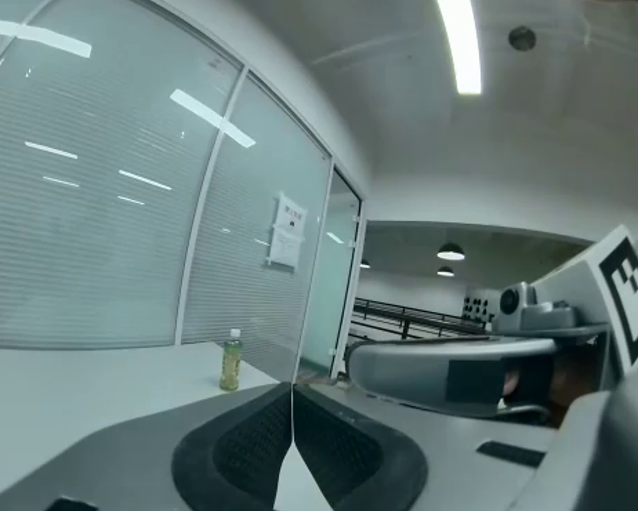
[request] Please report the distance between the lens and point 165,228. Roughly is fine.
[reply] Approximately 75cm
[request] Please report the distance between the lens and point 264,354. Roughly is fine.
[reply] Approximately 132cm
[request] Please report the distance between the lens and point 152,405. Roughly is fine.
[reply] Approximately 35cm
[request] Please report the distance between the lens and point 341,173. Roughly is fine.
[reply] Approximately 216cm
[request] Please report the distance between the lens and point 334,283. Roughly is fine.
[reply] Approximately 230cm
[request] Please report the distance between the lens and point 426,162. Roughly is fine.
[reply] Approximately 254cm
[request] What depth would a depth sensor at the camera report for point 229,297? Roughly is fine.
[reply] Approximately 107cm
